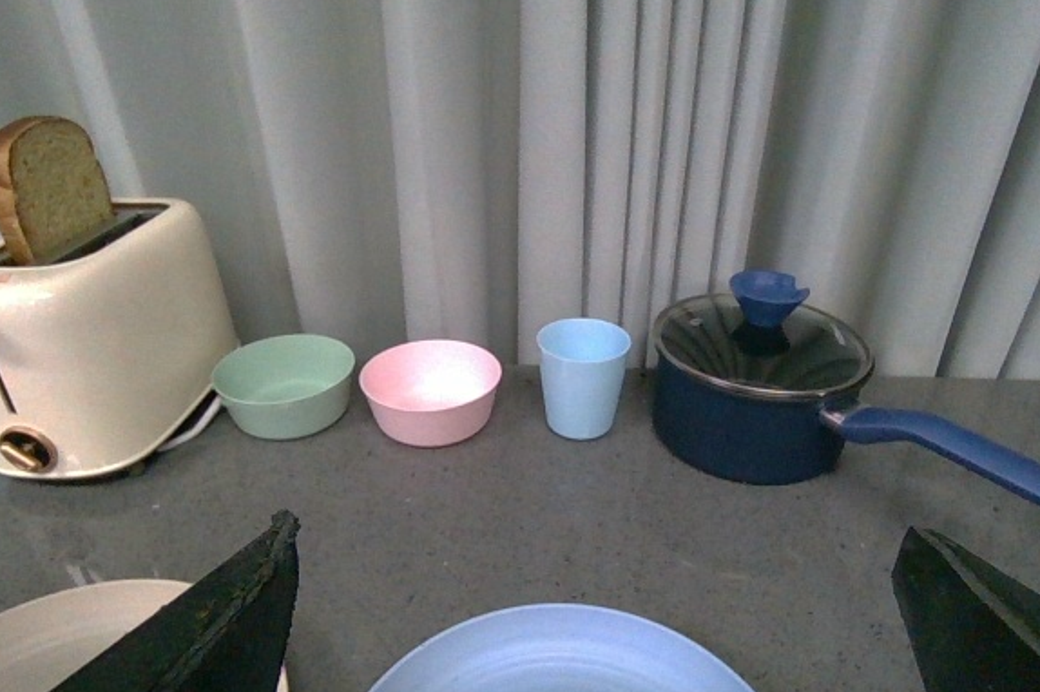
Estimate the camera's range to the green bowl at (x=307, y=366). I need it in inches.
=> 26.0 in
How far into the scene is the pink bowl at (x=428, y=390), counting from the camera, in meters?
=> 0.643 m
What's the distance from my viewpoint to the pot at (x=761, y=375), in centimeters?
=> 51.8 cm
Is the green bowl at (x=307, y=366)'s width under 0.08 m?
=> no
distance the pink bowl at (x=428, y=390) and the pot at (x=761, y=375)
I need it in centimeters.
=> 28.6 cm
